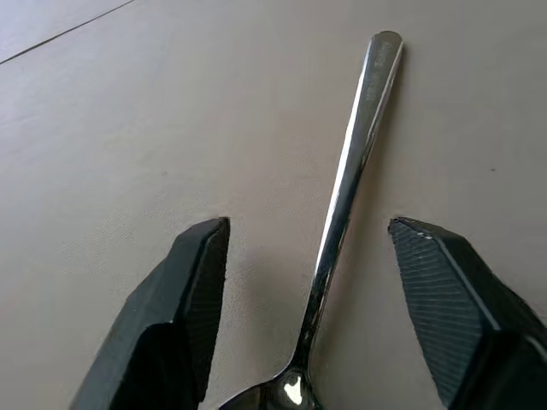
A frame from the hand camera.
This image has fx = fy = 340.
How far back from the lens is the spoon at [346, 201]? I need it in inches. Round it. It's about 4 inches away.
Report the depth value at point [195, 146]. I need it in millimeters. It's about 131 millimeters away.
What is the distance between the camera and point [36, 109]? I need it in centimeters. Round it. The camera is 15 centimeters from point [36, 109].
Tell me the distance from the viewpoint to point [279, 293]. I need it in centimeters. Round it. Approximately 10 centimeters.
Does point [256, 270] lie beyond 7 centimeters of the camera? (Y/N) Y
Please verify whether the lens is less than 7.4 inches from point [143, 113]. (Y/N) Y
